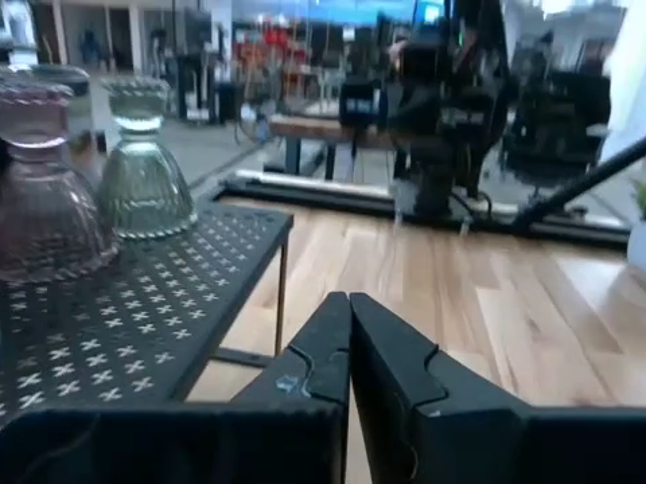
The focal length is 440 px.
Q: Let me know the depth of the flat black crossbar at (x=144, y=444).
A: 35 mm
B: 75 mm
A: A
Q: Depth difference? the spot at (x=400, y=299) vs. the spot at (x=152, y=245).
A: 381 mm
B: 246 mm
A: B
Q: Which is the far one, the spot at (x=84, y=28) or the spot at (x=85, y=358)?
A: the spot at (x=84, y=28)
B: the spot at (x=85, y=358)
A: A
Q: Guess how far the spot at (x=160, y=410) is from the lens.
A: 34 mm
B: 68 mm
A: A
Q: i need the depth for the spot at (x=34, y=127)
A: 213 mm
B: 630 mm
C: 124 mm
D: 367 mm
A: A
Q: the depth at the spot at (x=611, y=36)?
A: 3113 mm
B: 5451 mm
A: A
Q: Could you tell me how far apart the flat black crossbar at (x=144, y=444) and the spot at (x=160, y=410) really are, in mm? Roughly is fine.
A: 3 mm.
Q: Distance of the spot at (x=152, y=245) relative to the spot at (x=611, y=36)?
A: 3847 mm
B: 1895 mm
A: A
